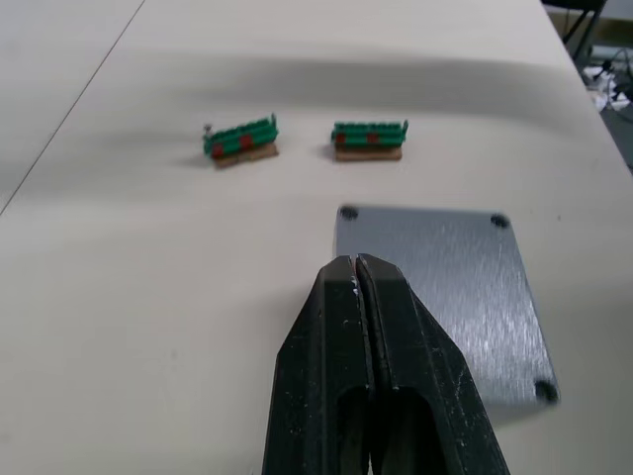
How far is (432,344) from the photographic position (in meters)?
0.065

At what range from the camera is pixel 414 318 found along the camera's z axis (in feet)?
0.220

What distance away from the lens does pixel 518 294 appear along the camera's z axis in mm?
135

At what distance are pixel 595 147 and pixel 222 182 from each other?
0.815 feet

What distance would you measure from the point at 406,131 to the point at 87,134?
20.7cm

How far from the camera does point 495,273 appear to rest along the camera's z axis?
13.5 cm

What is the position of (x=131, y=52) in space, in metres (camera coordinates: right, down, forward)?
(-0.151, -0.150, 0.311)

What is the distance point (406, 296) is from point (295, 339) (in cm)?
2.1

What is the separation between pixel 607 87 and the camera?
4.694 ft

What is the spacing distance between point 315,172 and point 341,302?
0.175 m

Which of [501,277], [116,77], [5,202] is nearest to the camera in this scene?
[501,277]

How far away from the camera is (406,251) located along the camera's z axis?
139 millimetres

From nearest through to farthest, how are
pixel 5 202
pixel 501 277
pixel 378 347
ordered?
pixel 378 347, pixel 501 277, pixel 5 202

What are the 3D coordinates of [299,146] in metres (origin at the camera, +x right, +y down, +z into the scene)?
(-0.012, -0.059, 0.251)

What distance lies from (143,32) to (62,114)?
0.375 ft

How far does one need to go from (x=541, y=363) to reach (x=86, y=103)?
0.310 meters

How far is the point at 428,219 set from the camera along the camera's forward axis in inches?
5.87

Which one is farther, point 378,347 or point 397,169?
point 397,169

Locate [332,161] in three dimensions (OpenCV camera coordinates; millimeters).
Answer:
(9, -48, 244)

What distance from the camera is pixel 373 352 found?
63mm

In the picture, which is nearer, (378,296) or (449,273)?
(378,296)

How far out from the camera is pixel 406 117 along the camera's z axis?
0.270 meters

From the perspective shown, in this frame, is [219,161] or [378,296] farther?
[219,161]
